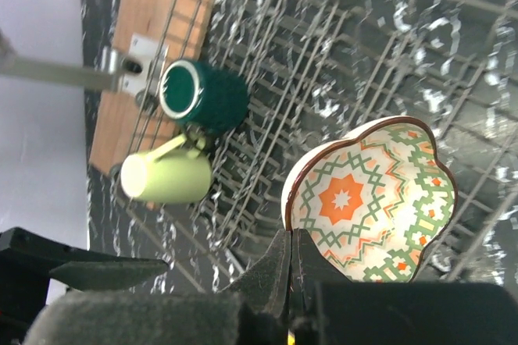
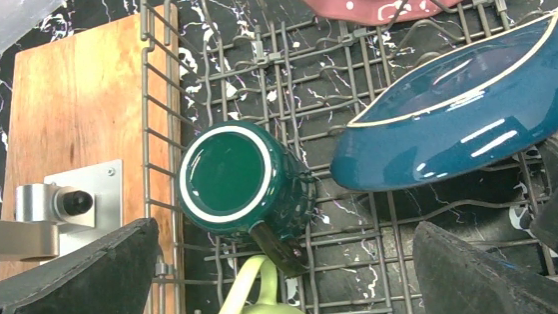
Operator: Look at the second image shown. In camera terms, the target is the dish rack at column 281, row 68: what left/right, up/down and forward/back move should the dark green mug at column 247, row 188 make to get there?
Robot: 21 millimetres to the right, 113 millimetres up and 127 millimetres forward
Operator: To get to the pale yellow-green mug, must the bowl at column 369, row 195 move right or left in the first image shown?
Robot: left
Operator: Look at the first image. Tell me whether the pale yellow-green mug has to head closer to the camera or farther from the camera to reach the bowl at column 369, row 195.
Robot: closer
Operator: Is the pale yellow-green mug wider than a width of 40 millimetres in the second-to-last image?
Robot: yes
